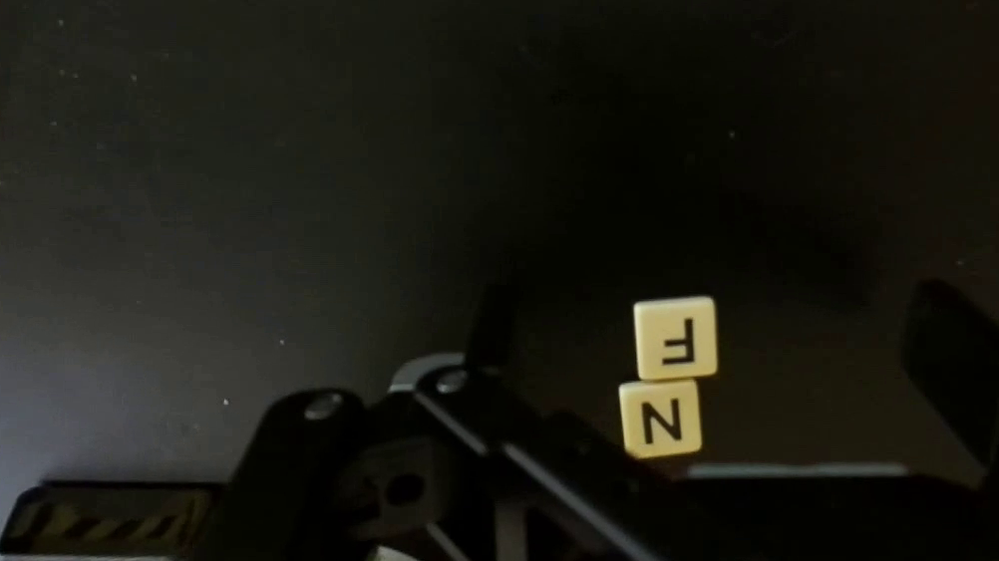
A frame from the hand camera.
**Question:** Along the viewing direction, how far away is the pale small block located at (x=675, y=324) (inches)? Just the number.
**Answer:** 7.0

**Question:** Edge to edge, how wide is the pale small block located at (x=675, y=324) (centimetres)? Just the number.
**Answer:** 2.0

